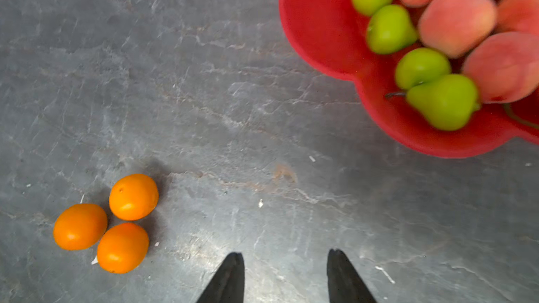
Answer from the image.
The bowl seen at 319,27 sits 13.9 centimeters from the gripper's fingertips.
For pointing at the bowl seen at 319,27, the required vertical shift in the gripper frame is up.
